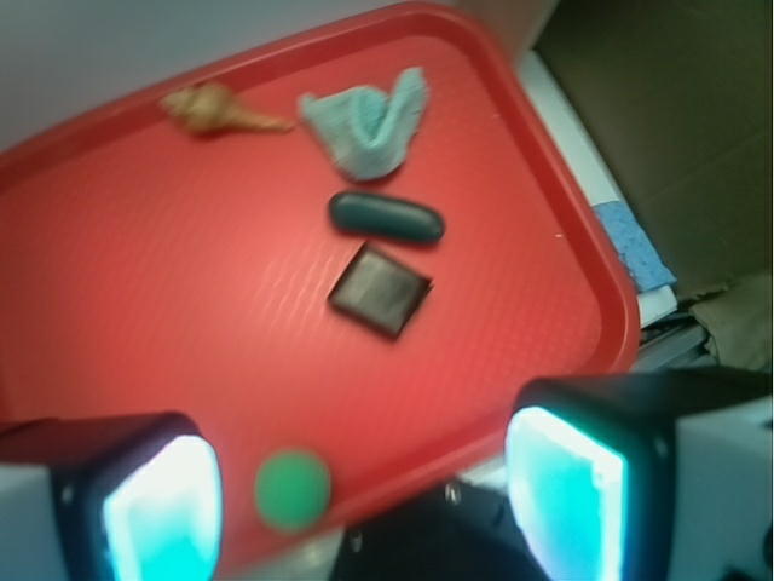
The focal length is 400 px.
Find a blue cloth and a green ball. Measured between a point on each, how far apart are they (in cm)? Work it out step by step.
Blue cloth: pixel (637, 254), depth ≈ 25.3 cm
Green ball: pixel (294, 478), depth ≈ 20.2 cm
Offset across the image ≈ 24.7 cm
Depth offset = 25.3 - 20.2 = 5.1 cm
Total distance = √(offset across the image² + depth offset²) = √(24.7² + 5.1²) = 25.2 cm
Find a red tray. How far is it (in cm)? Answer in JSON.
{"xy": [173, 260], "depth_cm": 25.2}
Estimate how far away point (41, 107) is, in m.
0.238
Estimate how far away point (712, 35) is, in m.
0.179
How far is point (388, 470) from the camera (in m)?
0.228
